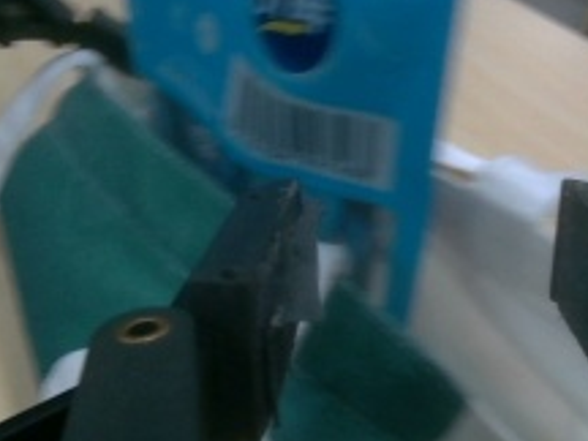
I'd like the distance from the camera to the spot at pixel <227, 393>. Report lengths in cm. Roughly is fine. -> about 8 cm
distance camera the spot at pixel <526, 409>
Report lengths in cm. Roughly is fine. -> about 26 cm
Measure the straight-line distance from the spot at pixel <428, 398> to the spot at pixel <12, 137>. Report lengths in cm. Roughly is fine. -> about 31 cm
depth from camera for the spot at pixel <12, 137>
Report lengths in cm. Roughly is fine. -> about 41 cm
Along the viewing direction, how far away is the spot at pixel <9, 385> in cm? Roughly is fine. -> about 29 cm
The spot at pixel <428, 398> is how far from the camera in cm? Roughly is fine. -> about 24 cm
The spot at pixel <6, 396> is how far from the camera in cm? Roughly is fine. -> about 29 cm
